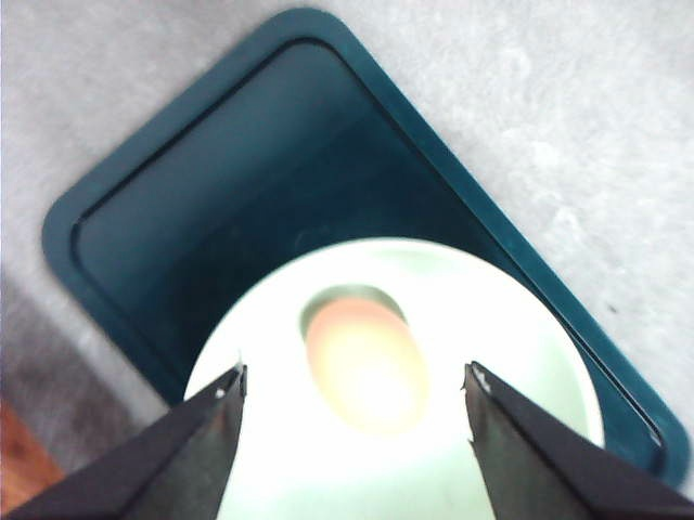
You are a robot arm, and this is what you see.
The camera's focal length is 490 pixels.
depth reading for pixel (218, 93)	8.4 in
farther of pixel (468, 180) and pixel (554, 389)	Pixel (468, 180)
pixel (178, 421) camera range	3.8 in
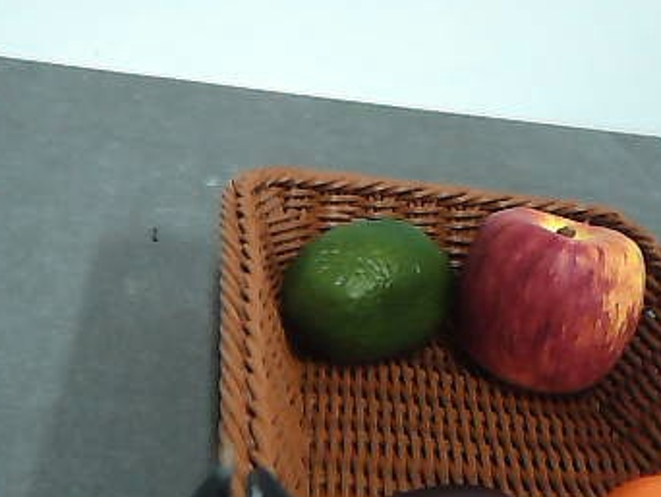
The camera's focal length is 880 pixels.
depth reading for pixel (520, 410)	14.4 in
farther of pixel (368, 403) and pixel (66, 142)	Pixel (66, 142)
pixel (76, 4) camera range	27.1 in
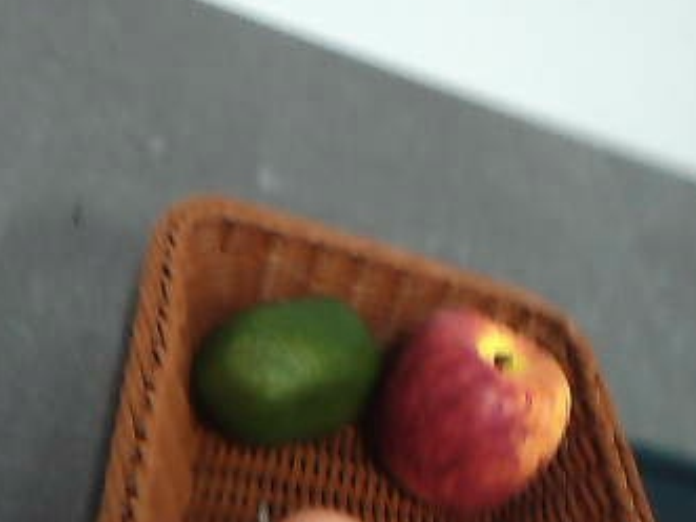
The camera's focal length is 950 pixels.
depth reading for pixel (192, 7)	26.5 in
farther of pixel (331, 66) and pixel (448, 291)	Pixel (331, 66)
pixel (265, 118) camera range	23.5 in
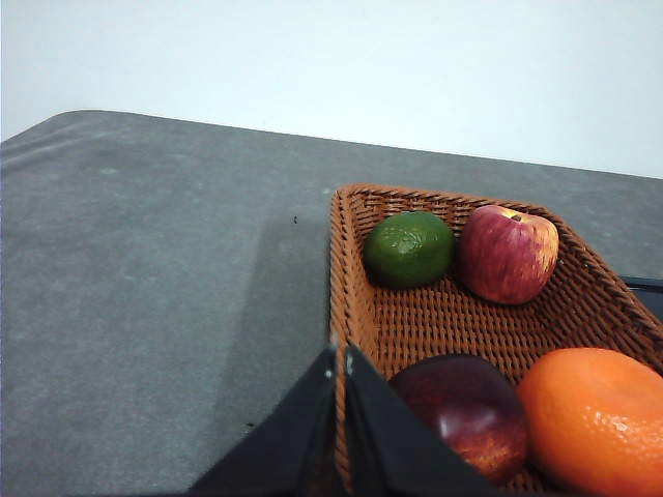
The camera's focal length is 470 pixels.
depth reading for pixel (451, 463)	3.0 in
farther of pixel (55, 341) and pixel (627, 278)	Pixel (627, 278)
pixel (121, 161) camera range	21.8 in
